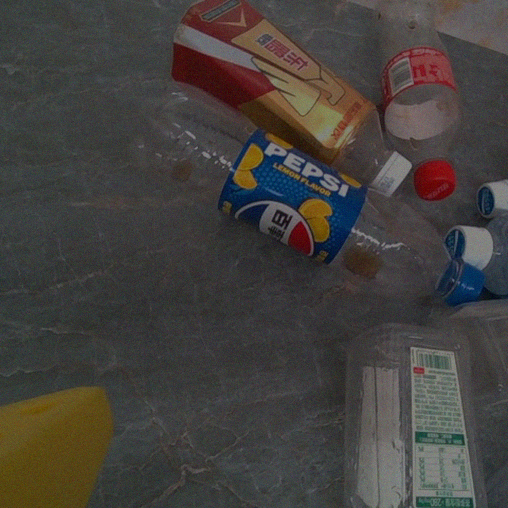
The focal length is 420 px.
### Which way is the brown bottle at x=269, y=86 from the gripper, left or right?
left

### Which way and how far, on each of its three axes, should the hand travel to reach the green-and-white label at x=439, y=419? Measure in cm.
right 5.8, down 8.3, forward 7.4

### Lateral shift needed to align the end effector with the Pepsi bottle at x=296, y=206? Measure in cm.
left 1.2

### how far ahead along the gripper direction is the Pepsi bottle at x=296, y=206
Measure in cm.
15.6

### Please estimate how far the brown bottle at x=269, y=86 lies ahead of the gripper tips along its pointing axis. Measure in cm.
22.0

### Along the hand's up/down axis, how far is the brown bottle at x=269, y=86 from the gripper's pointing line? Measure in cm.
up 5.3

